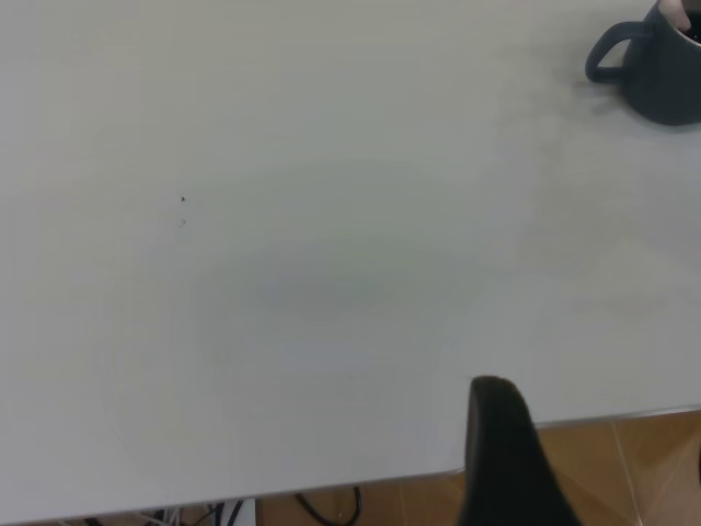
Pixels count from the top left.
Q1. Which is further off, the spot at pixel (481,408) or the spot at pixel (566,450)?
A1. spot at pixel (566,450)

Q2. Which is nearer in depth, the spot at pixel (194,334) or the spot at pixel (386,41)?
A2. spot at pixel (194,334)

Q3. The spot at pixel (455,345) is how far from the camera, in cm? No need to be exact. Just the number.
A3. 50

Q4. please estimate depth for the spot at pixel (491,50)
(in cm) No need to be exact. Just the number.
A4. 62

